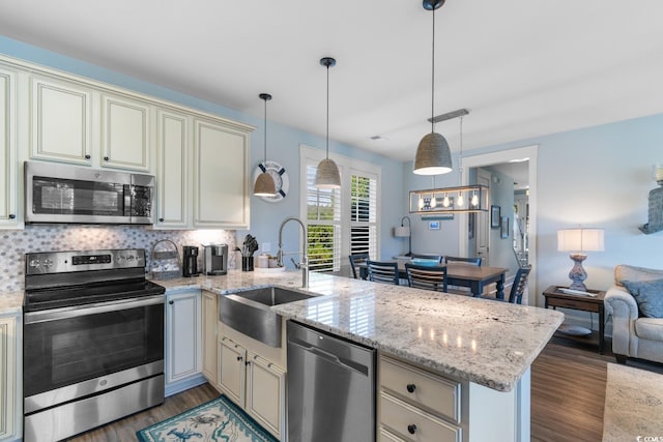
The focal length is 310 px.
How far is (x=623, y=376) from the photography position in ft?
9.14

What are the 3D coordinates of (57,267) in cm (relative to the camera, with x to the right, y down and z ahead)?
(-195, 33, 222)

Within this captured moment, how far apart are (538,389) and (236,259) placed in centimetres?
298

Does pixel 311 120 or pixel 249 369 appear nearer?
pixel 249 369

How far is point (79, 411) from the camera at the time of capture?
1.96m

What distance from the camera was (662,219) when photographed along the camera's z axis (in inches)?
136

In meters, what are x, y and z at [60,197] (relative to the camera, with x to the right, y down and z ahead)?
(-1.81, -0.16, 2.08)

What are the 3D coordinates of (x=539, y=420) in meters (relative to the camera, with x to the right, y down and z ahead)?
(1.44, 1.38, 2.15)

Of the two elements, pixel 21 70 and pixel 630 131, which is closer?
pixel 21 70

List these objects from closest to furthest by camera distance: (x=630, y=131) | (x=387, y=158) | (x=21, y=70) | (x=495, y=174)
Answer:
1. (x=21, y=70)
2. (x=630, y=131)
3. (x=387, y=158)
4. (x=495, y=174)

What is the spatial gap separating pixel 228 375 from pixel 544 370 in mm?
2843

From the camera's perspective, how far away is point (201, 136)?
9.18 feet

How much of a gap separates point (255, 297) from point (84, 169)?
151cm

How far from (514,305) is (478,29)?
1737 mm

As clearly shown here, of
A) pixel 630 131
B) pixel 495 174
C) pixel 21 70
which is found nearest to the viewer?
pixel 21 70

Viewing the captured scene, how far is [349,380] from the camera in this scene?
4.47ft

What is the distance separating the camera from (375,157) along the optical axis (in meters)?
5.31

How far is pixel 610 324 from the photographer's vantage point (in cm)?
380

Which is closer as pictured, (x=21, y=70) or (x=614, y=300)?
(x=21, y=70)

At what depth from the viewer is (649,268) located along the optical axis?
11.7 feet

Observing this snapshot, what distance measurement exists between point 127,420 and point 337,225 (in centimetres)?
314

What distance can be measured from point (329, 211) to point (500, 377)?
11.9 feet

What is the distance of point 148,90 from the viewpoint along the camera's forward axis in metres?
2.78
